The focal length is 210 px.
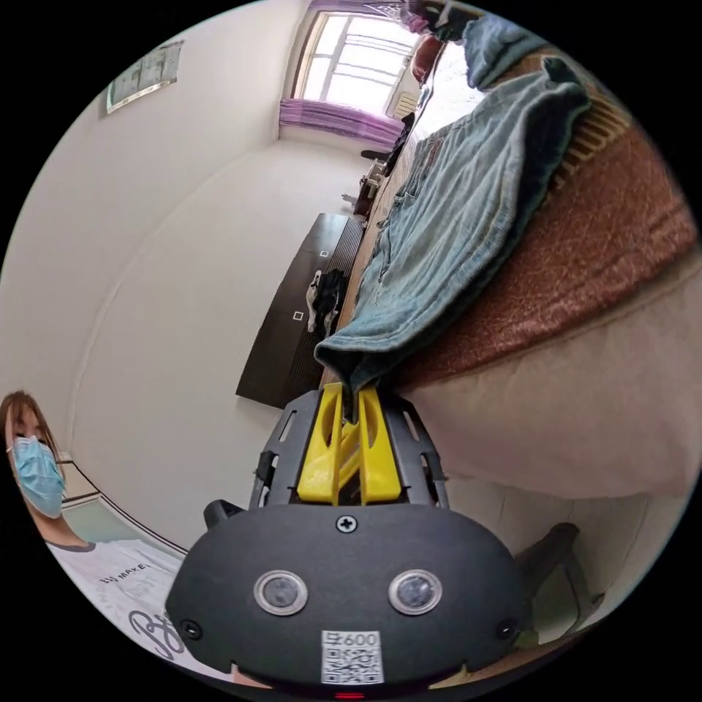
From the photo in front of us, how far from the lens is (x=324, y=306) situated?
202.4 cm

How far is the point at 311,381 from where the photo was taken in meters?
2.53

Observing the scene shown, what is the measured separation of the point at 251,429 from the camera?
241.6 cm

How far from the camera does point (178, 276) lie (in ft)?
8.17

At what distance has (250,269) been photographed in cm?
286.5

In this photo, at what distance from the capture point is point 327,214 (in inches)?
138.66

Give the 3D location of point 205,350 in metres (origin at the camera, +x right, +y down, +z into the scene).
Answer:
(-1.952, -0.130, 2.459)

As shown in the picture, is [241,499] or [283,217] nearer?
[241,499]

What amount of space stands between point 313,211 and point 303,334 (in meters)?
2.71

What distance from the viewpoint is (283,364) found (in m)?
2.59

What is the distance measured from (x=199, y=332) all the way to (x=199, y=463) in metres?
1.81

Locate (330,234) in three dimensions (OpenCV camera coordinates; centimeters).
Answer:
(-28.4, -228.3, 335.2)

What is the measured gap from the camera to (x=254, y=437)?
2.40 metres

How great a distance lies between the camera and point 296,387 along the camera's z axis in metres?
2.51

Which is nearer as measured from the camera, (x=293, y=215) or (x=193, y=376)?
(x=193, y=376)

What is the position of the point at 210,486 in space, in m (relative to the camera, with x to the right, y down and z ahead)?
(-1.835, 1.701, 2.102)

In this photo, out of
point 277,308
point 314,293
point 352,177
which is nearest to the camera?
point 314,293

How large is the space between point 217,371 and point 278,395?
0.93 m

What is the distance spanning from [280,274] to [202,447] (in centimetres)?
274.7

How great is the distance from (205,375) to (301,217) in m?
3.25

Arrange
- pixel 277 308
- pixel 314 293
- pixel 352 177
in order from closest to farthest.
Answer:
pixel 314 293 → pixel 277 308 → pixel 352 177

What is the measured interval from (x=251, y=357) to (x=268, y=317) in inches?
24.19
